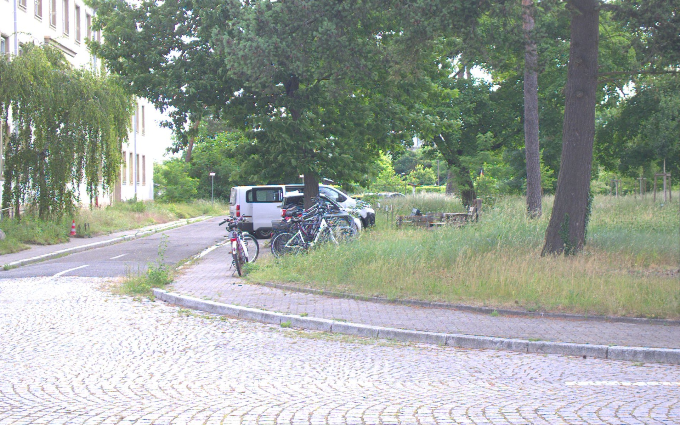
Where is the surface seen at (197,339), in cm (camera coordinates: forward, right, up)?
(1270, -147, -137)

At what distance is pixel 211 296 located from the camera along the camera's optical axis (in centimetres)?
1711

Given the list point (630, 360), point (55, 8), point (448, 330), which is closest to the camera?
point (630, 360)

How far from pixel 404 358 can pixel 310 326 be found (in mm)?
3150

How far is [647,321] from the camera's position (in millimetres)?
13105

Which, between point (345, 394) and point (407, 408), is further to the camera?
point (345, 394)

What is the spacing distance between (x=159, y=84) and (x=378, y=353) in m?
21.4

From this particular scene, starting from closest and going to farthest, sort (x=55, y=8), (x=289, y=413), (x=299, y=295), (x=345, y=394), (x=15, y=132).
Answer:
(x=289, y=413), (x=345, y=394), (x=299, y=295), (x=15, y=132), (x=55, y=8)

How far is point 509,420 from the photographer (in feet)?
25.5

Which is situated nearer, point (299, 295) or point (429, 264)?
point (299, 295)

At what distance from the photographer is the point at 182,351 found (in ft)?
39.0

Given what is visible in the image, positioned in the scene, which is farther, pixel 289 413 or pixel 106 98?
pixel 106 98

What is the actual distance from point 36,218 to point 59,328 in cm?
3217

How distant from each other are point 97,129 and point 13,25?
23.0ft

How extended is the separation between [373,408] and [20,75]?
3638cm

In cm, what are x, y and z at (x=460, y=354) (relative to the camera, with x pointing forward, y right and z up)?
(1176, 119, -141)

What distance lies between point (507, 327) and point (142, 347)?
396 cm

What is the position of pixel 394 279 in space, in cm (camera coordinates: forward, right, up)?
(1707, 80, -99)

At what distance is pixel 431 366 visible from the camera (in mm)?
10648

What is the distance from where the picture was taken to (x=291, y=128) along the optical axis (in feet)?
109

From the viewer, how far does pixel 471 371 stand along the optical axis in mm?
10162

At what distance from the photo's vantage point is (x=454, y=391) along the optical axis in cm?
903

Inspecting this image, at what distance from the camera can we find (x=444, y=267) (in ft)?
63.3
